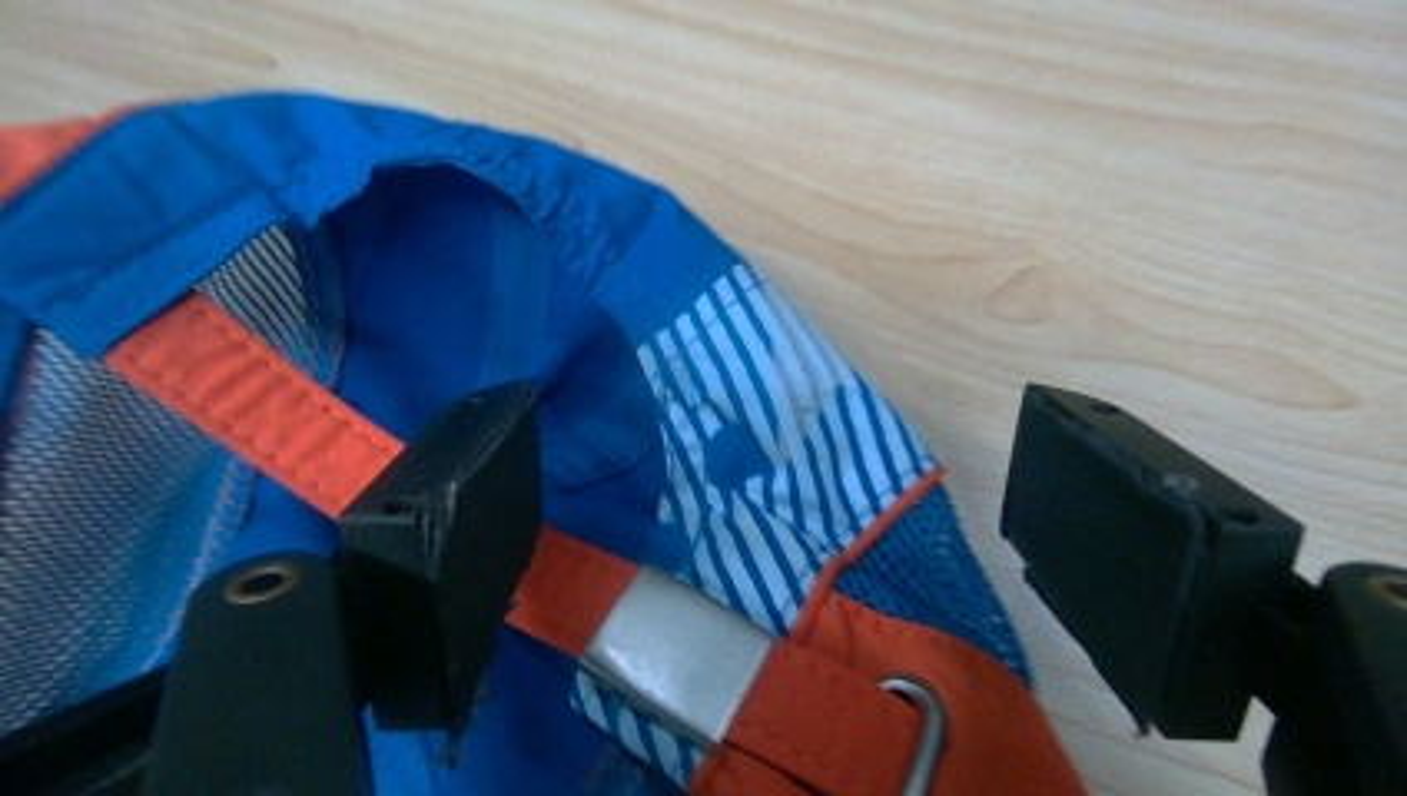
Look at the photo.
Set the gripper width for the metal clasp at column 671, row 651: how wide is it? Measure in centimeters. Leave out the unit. 1.9
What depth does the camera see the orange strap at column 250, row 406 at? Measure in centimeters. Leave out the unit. 9.5
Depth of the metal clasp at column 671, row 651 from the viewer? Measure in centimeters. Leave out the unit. 8.9
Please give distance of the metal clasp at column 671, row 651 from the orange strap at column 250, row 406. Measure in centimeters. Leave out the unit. 6.4
